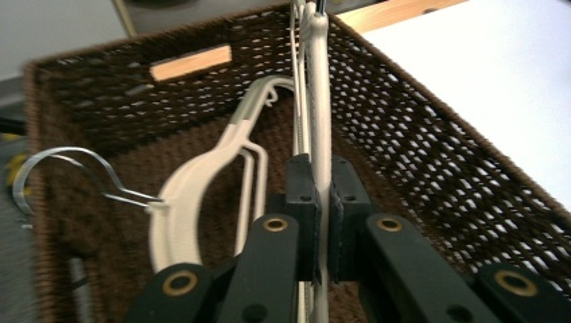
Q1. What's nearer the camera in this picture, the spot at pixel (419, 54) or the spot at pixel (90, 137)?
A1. the spot at pixel (90, 137)

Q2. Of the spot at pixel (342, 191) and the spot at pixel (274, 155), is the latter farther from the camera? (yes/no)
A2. yes

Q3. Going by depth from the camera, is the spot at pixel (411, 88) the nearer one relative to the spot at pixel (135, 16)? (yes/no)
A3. yes

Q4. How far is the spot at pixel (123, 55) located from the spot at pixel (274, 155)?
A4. 0.169 m

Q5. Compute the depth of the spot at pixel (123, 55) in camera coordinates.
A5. 0.250 m

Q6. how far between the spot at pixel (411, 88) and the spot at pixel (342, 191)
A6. 0.178 m

